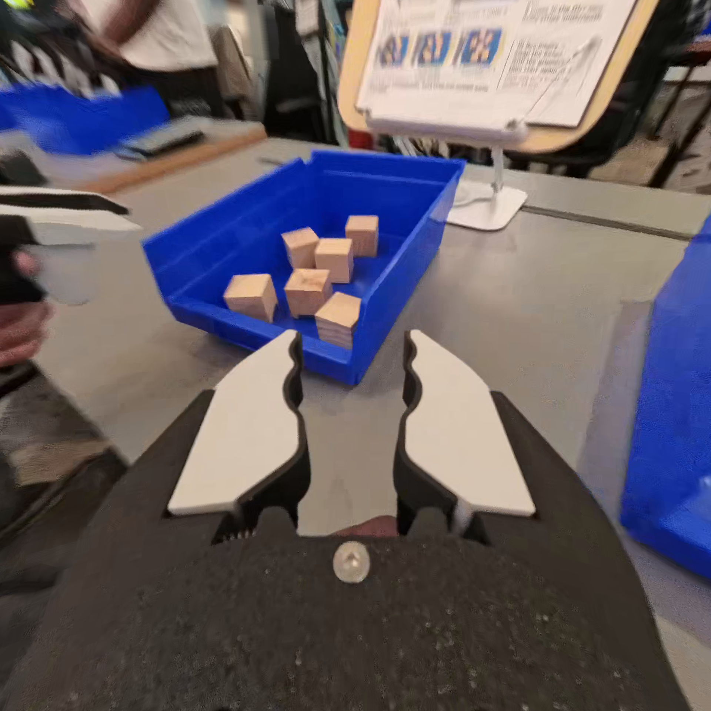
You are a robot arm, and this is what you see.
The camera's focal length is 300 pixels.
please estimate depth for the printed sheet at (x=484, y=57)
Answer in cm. 33.7
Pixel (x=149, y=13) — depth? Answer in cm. 88.8
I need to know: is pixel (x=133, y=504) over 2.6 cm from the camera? Yes
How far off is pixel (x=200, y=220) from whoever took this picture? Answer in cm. 29.4
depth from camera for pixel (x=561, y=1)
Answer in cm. 29.6
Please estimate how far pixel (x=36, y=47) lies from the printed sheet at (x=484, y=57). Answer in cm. 301.9
